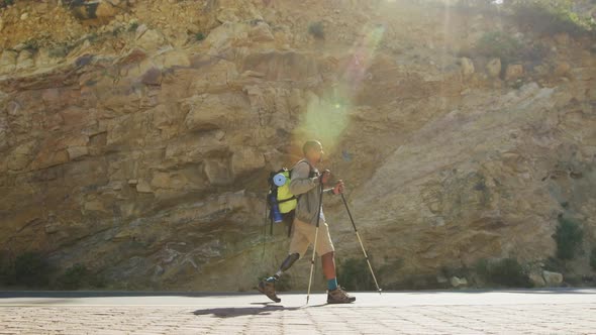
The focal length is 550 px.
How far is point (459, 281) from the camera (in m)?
12.016
